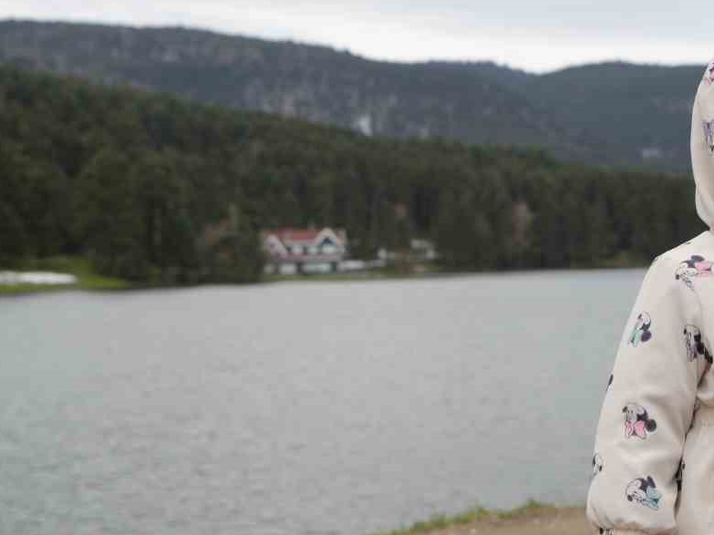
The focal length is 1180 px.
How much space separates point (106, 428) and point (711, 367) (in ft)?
63.5

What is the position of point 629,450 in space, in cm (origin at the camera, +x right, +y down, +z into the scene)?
(48, 32, 203)

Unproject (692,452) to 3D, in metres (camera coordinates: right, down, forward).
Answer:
(0.60, 0.33, 2.08)

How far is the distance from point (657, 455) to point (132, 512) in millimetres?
12241

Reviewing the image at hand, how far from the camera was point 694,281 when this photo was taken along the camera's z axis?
6.90 feet

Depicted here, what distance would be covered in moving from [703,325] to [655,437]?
0.72 feet

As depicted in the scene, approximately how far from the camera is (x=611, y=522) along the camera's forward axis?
6.54 ft

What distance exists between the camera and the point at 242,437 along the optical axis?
19017 millimetres

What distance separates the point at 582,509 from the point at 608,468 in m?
5.74

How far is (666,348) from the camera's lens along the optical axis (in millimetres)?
2058

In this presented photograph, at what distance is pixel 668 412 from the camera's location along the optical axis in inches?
80.8

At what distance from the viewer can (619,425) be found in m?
2.06

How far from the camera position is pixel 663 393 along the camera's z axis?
6.69ft

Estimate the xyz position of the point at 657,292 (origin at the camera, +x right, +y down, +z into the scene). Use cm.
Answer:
(54, 4, 210)

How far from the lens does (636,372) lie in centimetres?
207

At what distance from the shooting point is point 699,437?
208cm
